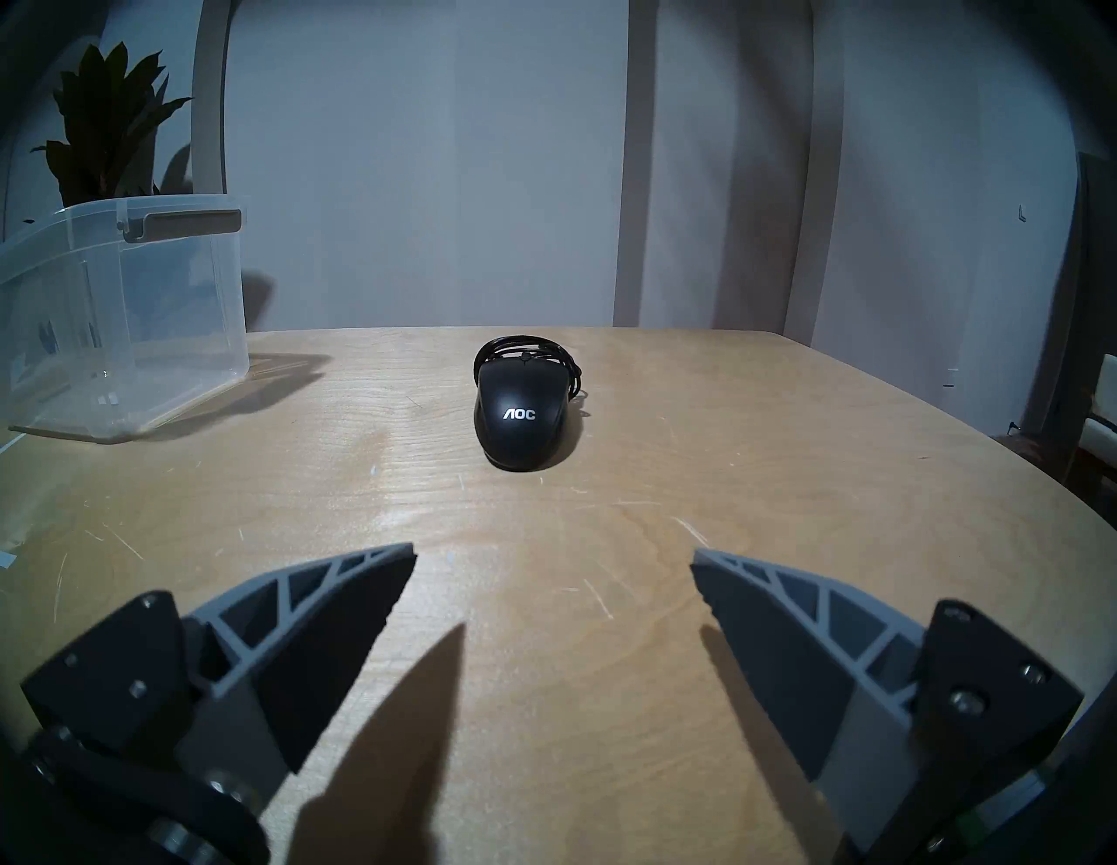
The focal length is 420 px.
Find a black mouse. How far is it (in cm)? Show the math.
Position in the image: (529, 376)
Edges: (475, 403), (568, 403)
Size in the image = 568 - 475 = 93 px
Real size ≈ 5.3 cm
Distance from the camera = focal length * real size / size in the image = 420 * 5.3 / 93 = 23.9 cm
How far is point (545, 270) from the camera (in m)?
1.31
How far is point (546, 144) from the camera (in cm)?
116.2
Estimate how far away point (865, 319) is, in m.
1.52
